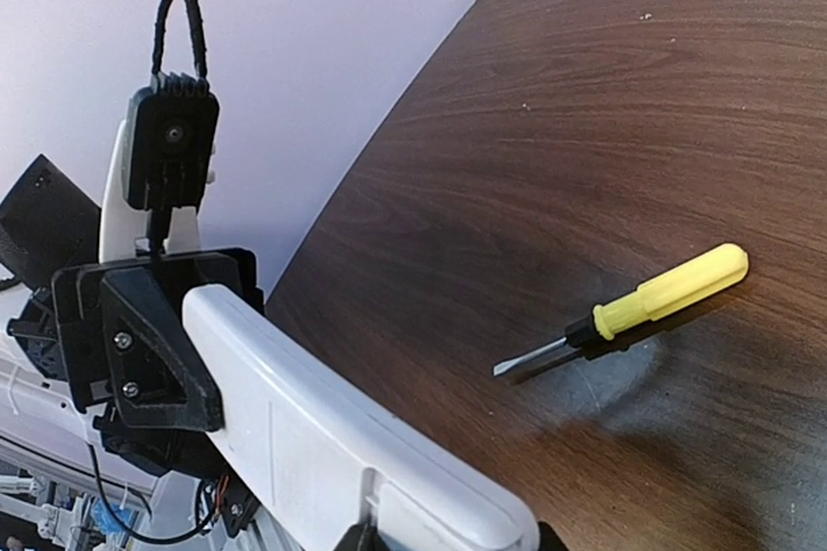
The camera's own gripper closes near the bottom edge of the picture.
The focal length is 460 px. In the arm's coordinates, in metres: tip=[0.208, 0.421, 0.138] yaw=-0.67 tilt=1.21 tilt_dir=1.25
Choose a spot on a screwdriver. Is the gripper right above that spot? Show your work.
Screwdriver: pixel (699, 278)
Spot straight below the gripper: (449, 546)
Error right in the image: about 0.060 m
Error up in the image: about 0.111 m
Image right, in the arm's axes = (cos(yaw), sin(yaw)) = (cos(-0.67), sin(-0.67)) = (0.784, -0.621)
Image up, in the arm's axes = (-sin(yaw), cos(yaw)) = (0.621, 0.784)
Move = error right * image right + error up * image up = 0.060 * (0.784, -0.621) + 0.111 * (0.621, 0.784) = (0.116, 0.050) m
Target = tip + move = (0.208, 0.421) + (0.116, 0.050) = (0.324, 0.471) m
Length of the move = sqrt(0.116^2 + 0.050^2) = 0.126 m
Lined up (within 0.02 m)? 0.126 >= 0.02, so no
